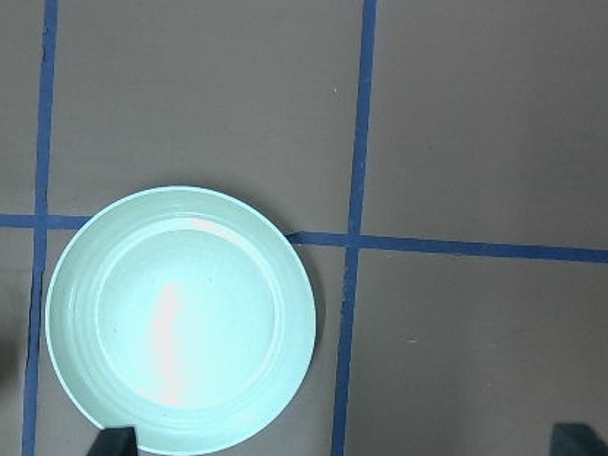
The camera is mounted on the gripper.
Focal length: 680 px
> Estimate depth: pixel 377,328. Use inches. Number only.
20.5
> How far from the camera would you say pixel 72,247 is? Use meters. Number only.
0.499
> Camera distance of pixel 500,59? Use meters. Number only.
0.523
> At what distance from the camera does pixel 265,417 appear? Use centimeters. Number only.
50.0
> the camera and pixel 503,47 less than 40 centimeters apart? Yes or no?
No
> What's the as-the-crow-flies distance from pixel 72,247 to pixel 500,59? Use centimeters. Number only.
34.7
